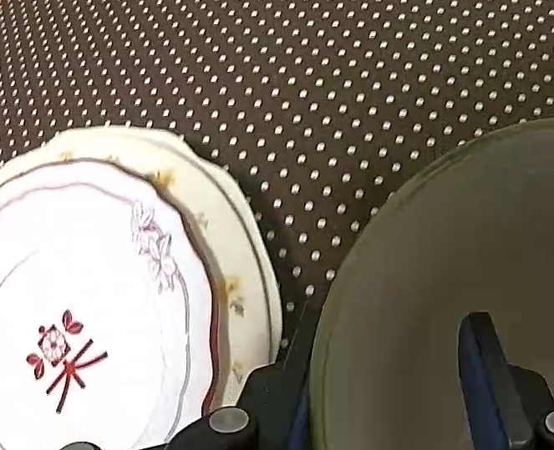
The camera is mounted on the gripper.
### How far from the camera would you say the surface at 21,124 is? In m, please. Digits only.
0.329

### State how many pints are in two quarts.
Four pints

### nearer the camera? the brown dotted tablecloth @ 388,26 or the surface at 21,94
brown dotted tablecloth @ 388,26

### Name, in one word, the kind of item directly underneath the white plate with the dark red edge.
Plate

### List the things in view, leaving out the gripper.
A white plate with a red flower design, a cream plate with a floral rim, a large round dark greenish object and a dark cloth with white dots.

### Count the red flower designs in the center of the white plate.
One flower design

